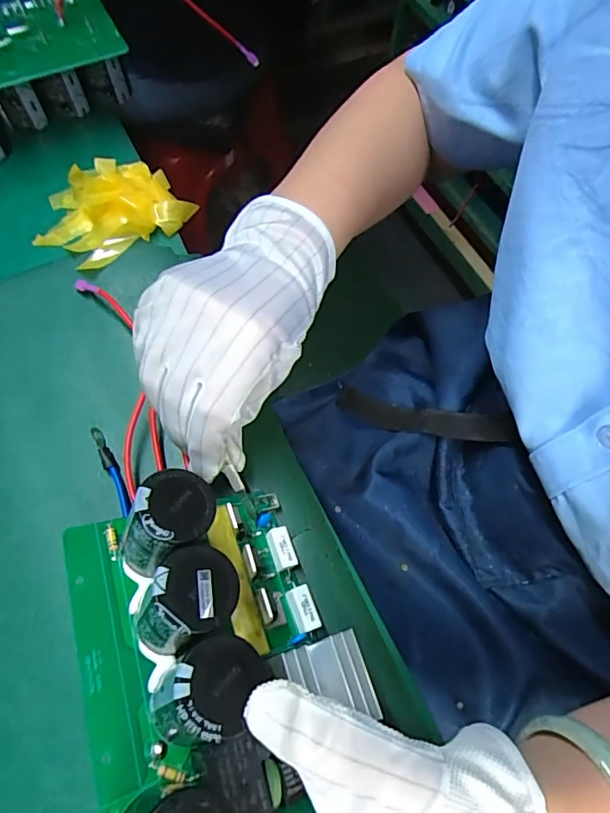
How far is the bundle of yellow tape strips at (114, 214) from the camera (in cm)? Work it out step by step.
Endpoints: (51, 206), (198, 206)
Physical size ≈ 10.9 cm
Apparent size = 198 - 51 = 147 px
Focal length ≈ 490 px
Depth = focal length · physical size / apparent size = 490 · 10.9 / 147 = 36.3 cm
